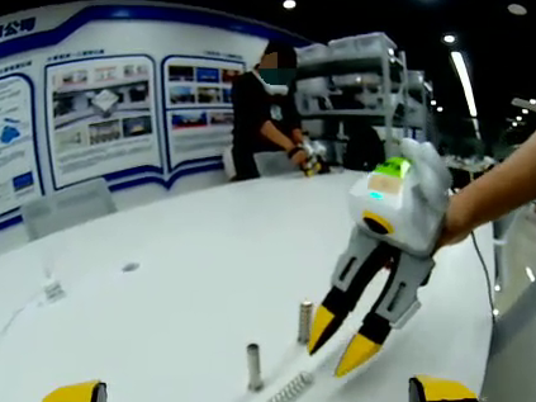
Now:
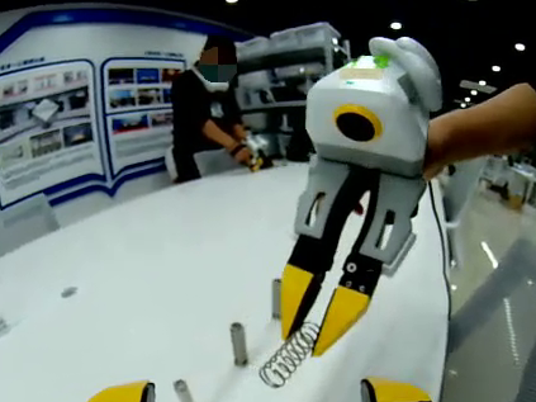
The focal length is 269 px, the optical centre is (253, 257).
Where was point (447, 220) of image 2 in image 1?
[496, 237]
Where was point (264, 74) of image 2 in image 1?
[322, 81]
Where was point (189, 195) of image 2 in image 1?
[246, 194]
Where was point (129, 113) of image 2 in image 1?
[189, 110]
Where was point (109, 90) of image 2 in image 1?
[169, 86]
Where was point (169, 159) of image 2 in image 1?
[227, 157]
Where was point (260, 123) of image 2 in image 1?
[317, 129]
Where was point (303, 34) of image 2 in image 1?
[361, 44]
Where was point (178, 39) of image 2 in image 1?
[237, 42]
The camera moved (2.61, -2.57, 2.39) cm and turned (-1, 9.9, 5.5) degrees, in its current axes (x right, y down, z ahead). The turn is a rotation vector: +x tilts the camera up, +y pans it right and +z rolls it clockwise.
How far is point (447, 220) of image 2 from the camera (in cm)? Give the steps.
Same point in image 1: (496, 237)
Lens distortion: too large to triangulate
Depth by eye ≈ 88.7 cm
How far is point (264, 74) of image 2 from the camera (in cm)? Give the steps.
Same point in image 1: (322, 81)
Lens distortion: too large to triangulate
Depth by eye ≈ 284.8 cm
